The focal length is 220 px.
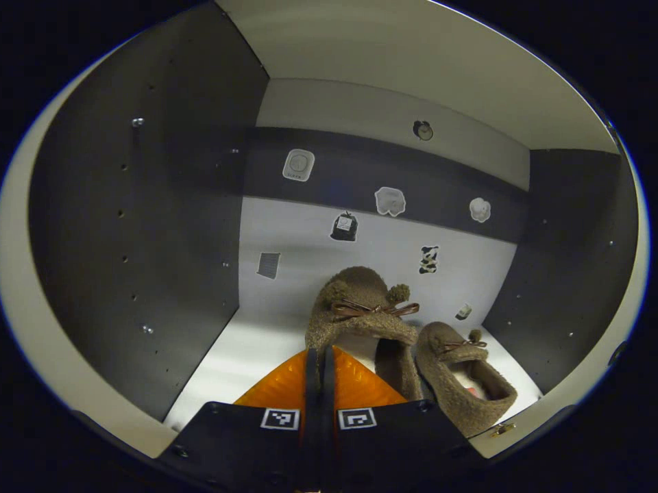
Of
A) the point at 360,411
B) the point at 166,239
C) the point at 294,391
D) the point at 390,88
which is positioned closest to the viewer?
the point at 360,411

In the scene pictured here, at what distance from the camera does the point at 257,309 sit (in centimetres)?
35.3

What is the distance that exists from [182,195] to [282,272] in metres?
0.215

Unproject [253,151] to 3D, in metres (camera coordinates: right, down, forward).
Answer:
(-0.106, -0.153, 0.271)

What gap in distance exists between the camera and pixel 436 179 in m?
0.290

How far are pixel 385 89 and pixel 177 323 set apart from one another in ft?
1.405

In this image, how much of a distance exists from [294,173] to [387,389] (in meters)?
0.290

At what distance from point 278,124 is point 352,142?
4.27 inches

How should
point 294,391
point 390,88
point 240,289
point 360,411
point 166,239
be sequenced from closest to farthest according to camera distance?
point 360,411 → point 294,391 → point 166,239 → point 390,88 → point 240,289

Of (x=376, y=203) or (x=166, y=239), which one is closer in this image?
(x=166, y=239)

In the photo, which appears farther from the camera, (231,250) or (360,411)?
(231,250)

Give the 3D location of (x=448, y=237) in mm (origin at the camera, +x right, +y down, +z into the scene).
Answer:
(196, -18, 321)

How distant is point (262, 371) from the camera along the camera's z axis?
225 mm

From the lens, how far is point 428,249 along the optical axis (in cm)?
32.7

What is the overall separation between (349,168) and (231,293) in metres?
0.271

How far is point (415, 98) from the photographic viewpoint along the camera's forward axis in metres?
0.246

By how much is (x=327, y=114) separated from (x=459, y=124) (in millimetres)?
217

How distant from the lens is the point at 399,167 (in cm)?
28.5

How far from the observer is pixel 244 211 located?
0.299 metres

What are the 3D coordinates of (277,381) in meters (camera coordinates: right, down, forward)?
(-0.026, 0.079, 0.090)

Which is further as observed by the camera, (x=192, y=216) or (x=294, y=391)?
(x=192, y=216)

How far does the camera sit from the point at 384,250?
0.326 m

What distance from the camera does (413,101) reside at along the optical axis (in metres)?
0.248
